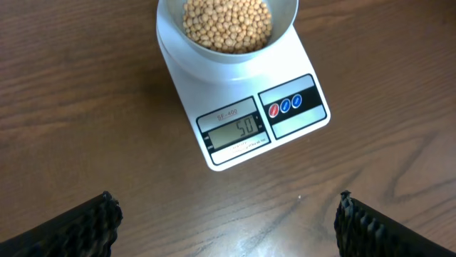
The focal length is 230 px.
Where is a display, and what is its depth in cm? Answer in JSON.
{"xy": [239, 128], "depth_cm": 25.0}
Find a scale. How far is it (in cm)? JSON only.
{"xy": [254, 102], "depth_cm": 25.3}
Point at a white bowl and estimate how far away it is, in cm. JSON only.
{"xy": [282, 20], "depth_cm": 22.4}
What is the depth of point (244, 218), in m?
0.256
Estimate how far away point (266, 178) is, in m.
0.264
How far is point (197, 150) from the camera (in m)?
0.261
